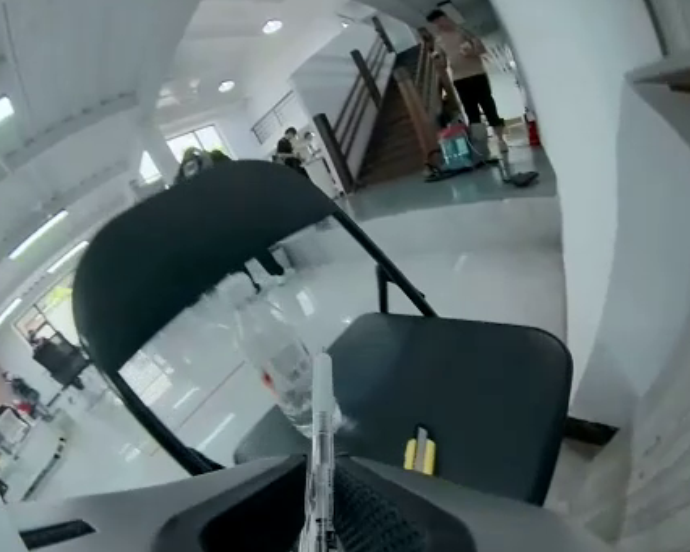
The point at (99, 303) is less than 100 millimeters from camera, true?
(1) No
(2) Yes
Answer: (1) No
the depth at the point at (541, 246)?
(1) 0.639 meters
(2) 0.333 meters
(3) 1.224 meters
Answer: (3) 1.224 meters
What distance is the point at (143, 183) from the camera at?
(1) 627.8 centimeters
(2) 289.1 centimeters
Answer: (2) 289.1 centimeters
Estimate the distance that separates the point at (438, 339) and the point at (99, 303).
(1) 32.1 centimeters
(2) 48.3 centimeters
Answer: (2) 48.3 centimeters
